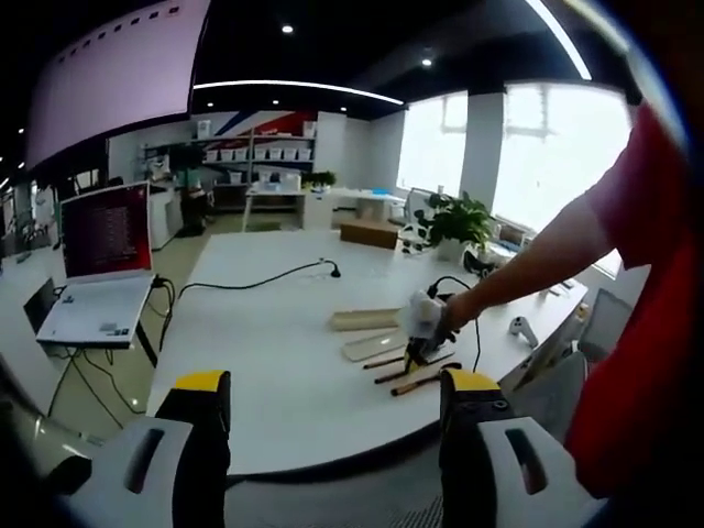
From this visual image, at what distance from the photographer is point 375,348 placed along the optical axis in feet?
1.70

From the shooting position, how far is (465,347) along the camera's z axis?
530 mm

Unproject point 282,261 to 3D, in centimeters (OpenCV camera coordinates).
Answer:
(-25.0, -2.2, 91.9)

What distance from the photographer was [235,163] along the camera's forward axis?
16.298 ft

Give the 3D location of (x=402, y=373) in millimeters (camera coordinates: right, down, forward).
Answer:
(124, 227, 447)

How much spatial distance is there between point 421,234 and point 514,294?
805 millimetres

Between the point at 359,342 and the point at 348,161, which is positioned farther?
the point at 348,161

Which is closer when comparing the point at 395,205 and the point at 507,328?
the point at 507,328

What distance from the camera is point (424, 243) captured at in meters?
1.07

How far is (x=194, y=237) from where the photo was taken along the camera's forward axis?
3496 millimetres

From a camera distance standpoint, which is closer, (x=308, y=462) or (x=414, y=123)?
(x=308, y=462)

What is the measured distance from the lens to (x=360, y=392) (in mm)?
400

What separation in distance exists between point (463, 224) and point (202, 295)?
112.8 centimetres

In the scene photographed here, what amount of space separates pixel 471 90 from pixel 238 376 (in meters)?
3.93

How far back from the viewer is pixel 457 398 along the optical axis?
0.08 m

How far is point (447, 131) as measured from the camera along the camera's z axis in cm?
310.9

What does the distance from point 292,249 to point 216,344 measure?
0.66m

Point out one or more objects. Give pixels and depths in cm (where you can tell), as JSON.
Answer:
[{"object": "black cable", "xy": [248, 287]}, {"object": "laptop", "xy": [101, 275]}, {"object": "utensils", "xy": [405, 372], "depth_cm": 45.0}]
